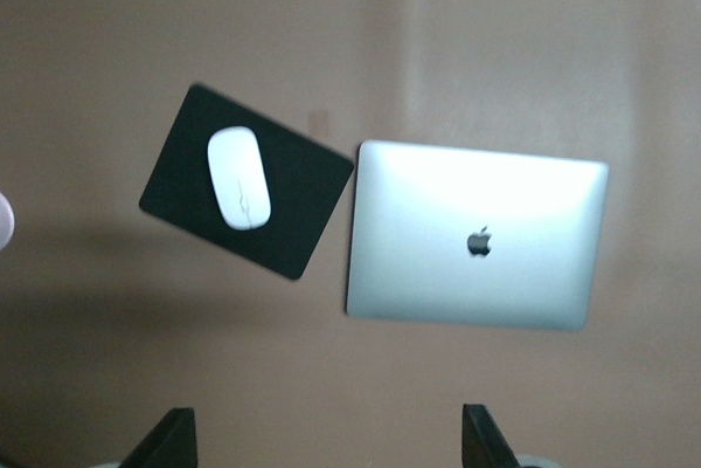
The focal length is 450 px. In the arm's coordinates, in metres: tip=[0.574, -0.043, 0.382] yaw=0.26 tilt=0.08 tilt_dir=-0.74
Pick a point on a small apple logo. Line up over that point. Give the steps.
Small apple logo: pixel (479, 239)
Where the gripper would land: (336, 246)
Error right in the picture ≈ 0.172 m
Error up in the picture ≈ 0.004 m
Picture right, in the arm's axes = (cos(yaw), sin(yaw)) = (cos(0.26), sin(0.26)) = (0.966, 0.257)
Picture up, in the arm's axes = (-sin(yaw), cos(yaw)) = (-0.257, 0.966)
Move = error right × picture right + error up × picture up = 0.172 × (0.966, 0.257) + 0.004 × (-0.257, 0.966) = (0.165, 0.048) m
Target = tip + move = (0.574, -0.043) + (0.165, 0.048) = (0.739, 0.005) m
Length of the move = √(0.165² + 0.048²) = 0.172 m
Lined up already (within 0.02 m)? 0.172 ≥ 0.02, so no
